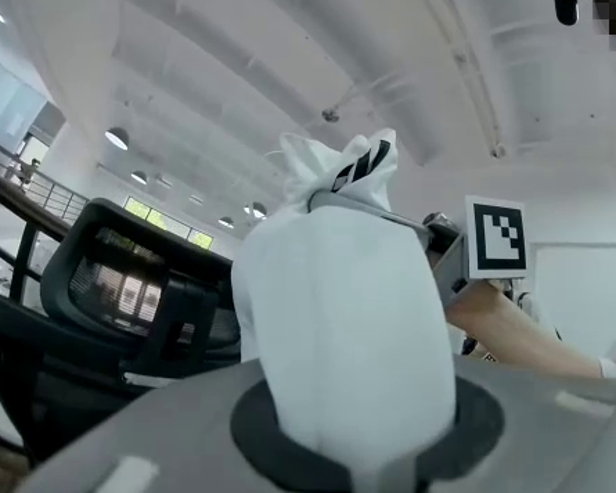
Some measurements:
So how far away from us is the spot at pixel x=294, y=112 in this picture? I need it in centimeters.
It's roughly 324.3 centimeters from the lens.
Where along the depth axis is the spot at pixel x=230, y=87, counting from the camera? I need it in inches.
Depth: 124.4 inches.
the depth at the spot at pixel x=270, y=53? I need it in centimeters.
Looks like 233.1 centimeters.
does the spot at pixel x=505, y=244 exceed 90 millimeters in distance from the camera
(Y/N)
Y.
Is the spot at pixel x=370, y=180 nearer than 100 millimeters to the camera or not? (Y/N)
N.
